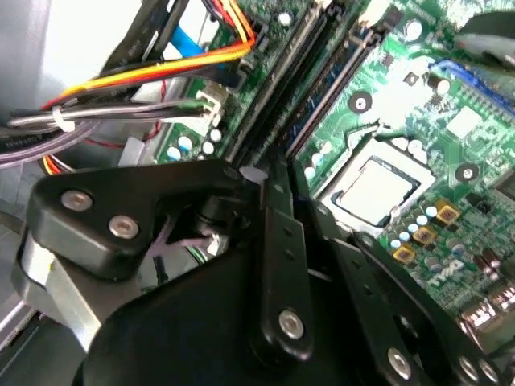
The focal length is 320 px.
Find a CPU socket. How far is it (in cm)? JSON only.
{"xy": [381, 180], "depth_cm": 17.9}
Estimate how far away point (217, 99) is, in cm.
14.8
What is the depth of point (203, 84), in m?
0.162
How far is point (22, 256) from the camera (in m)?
0.078
